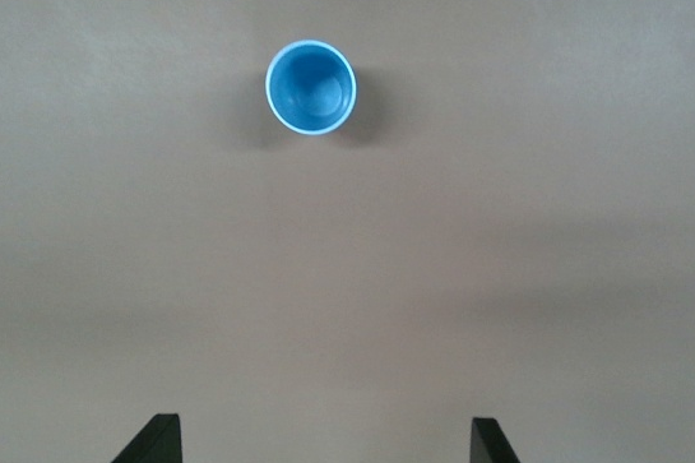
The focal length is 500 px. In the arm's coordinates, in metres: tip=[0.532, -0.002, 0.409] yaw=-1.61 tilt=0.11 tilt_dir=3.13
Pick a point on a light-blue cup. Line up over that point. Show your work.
Light-blue cup: pixel (310, 77)
Going straight down, the gripper lands at: (348, 217)
Gap right in the picture: about -0.037 m
Gap up in the picture: about 0.153 m
Picture right, in the arm's axes = (cos(yaw), sin(yaw)) = (cos(-1.61), sin(-1.61)) = (-0.039, -0.999)
Picture up, in the arm's axes = (-sin(yaw), cos(yaw)) = (0.999, -0.039)
Move = gap right * picture right + gap up * picture up = -0.037 * (-0.039, -0.999) + 0.153 * (0.999, -0.039) = (0.154, 0.031) m
Goal = tip + move = (0.532, -0.002) + (0.154, 0.031) = (0.686, 0.029) m
Distance to move = sqrt(0.154^2 + 0.031^2) = 0.157 m
Lined up to begin with (within 0.02 m)? 0.157 >= 0.02, so no
